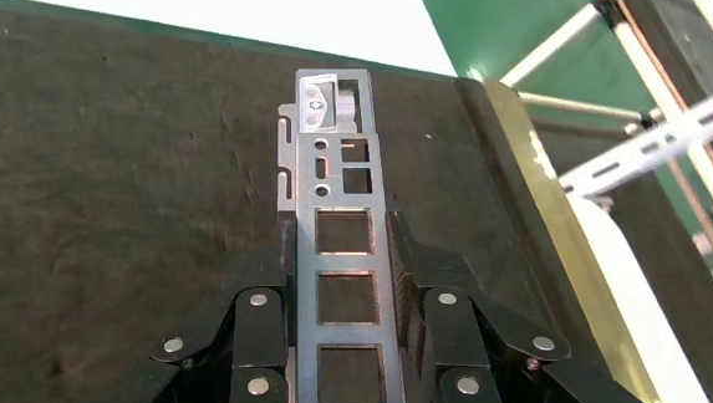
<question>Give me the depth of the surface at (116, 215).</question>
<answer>Roughly 22.9 centimeters.</answer>
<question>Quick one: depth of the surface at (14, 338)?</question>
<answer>Roughly 18.7 centimeters.</answer>
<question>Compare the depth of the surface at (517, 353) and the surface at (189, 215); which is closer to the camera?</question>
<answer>The surface at (517, 353).</answer>
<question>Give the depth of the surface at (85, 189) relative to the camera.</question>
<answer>Roughly 22.6 centimeters.</answer>
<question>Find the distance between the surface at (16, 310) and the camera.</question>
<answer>Roughly 19.2 centimeters.</answer>
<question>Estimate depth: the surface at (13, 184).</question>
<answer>Roughly 21.0 centimeters.</answer>
